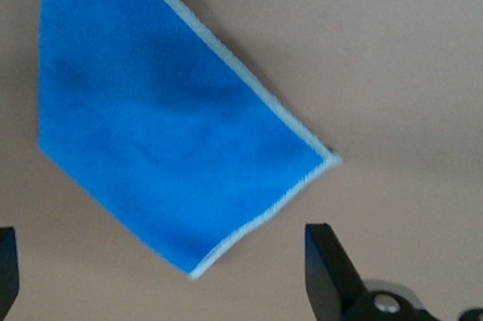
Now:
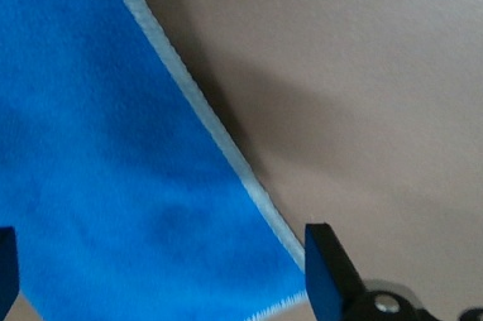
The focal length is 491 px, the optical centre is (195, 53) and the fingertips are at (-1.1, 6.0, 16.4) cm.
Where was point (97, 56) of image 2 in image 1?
[131, 18]
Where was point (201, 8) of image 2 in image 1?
out of view
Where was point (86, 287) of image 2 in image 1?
[158, 199]
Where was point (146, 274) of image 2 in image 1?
[200, 178]
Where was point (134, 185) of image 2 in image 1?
[176, 109]
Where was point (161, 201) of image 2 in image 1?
[198, 116]
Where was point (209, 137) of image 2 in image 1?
[222, 62]
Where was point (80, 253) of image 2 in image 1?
[148, 172]
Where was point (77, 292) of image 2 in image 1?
[154, 204]
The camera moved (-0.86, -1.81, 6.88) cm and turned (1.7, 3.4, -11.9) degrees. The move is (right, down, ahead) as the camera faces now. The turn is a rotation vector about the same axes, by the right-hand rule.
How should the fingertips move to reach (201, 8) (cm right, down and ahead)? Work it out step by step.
Match in image 1: out of view, so can't triangulate
Depth ≈ 18.2 cm
Right of the camera = (x − centre x) × depth / focal length = (201 − 195) × 18.2 / 491 = 0.2 cm
Down from the camera = (y − centre y) × depth / focal length = (8 − 53) × 18.2 / 491 = -1.7 cm
Offset = (right, down, depth) − fingertips = (0.2, -1.7, 18.2) − (-1.1, 6.0, 16.4) = (1.3, -7.7, 1.8) cm
Between the fingers? no
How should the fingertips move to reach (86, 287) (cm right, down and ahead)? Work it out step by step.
Match in image 1: (158, 199)
Lens distortion: small
With the camera's turn undone = (158, 199) rotated by (-1.7, -3.4, 11.9) degrees = (97, 202)
Shift in y = 202 − 287 = -85 px
Pixels from centre = 202 − 53 = 149 px
Depth = (focal length × move down − pixels from centre × move ahead) / shift = (491 × (-1.81) − 149 × 6.88) / (-85) = (-888.71 − 1025.12) / (-85) = -1913.83 / (-85) = 22.5 cm
Right of the camera = (x − centre x) × depth / focal length = (86 − 195) × 22.5 / 491 = -5.0 cm
Down from the camera = (y − centre y) × depth / focal length = (287 − 53) × 22.5 / 491 = 10.7 cm
Offset = (right, down, depth) − fingertips = (-5.0, 10.7, 22.5) − (-1.1, 6.0, 16.4) = (-3.9, 4.7, 6.1) cm
Between the fingers? no
